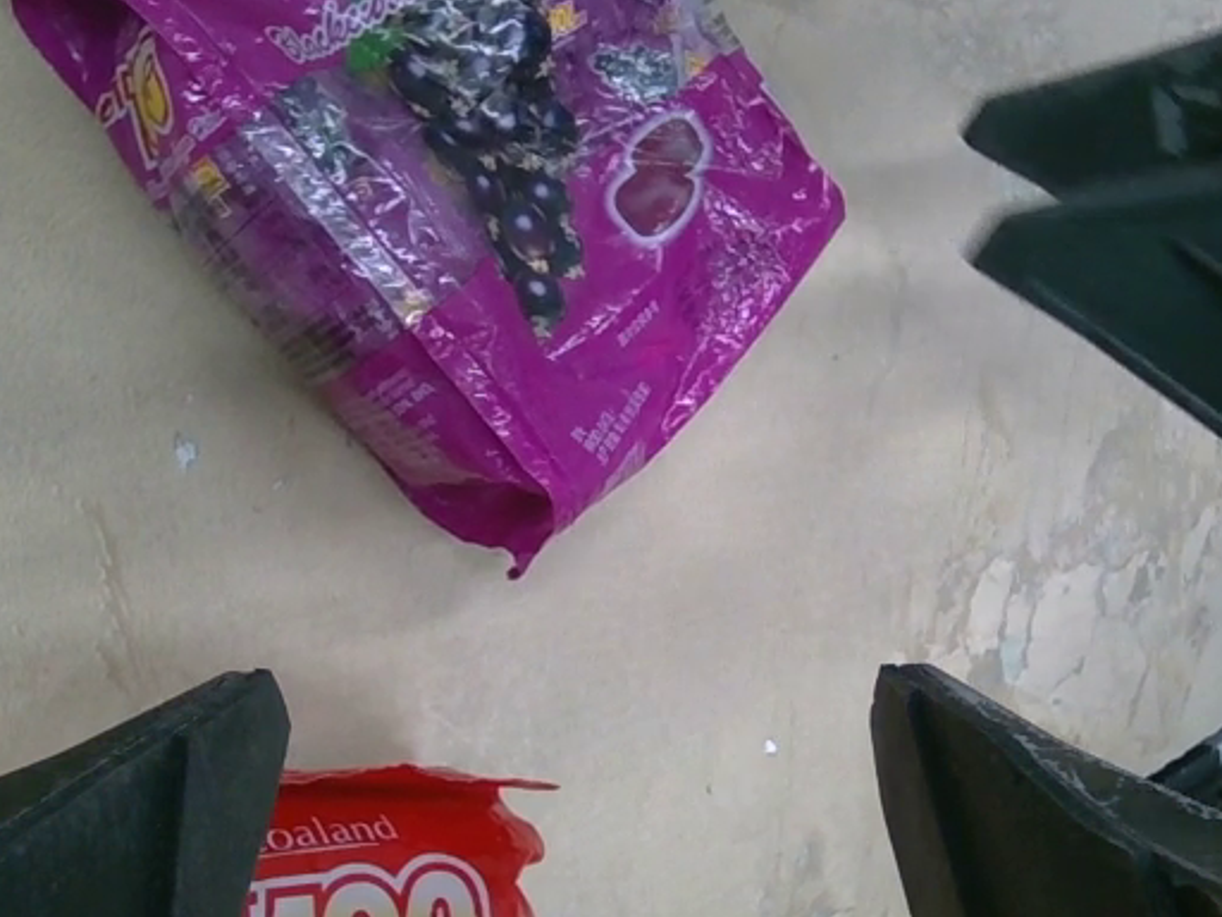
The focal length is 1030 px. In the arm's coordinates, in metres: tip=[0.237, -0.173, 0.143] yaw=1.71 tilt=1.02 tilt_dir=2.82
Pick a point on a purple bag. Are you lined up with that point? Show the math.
Purple bag: pixel (445, 125)
Going straight down, the gripper lands at: (289, 631)
Gap right in the image ≈ 0.016 m
Gap up in the image ≈ 0.115 m
Image right, in the arm's axes = (cos(yaw), sin(yaw)) = (cos(1.71), sin(1.71)) = (-0.139, 0.990)
Image up, in the arm's axes = (-sin(yaw), cos(yaw)) = (-0.990, -0.139)
Move = gap right × image right + gap up × image up = 0.016 × (-0.139, 0.990) + 0.115 × (-0.990, -0.139) = (-0.116, 0.000) m
New position = tip + move = (0.237, -0.173) + (-0.116, 0.000) = (0.121, -0.173) m
Length of the move = √((-0.116)² + 0.000²) = 0.116 m
Lined up (within 0.02 m)? 0.116 ≥ 0.02, so no
